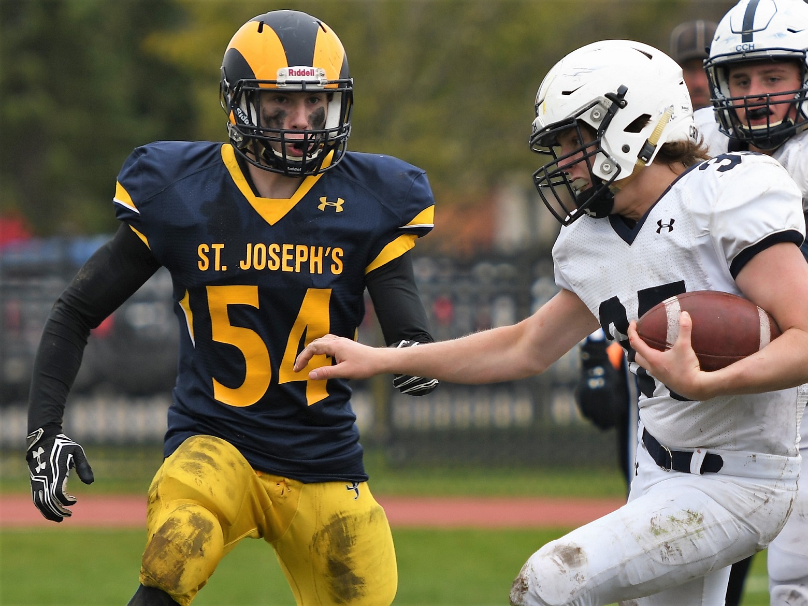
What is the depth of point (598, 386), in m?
16.450
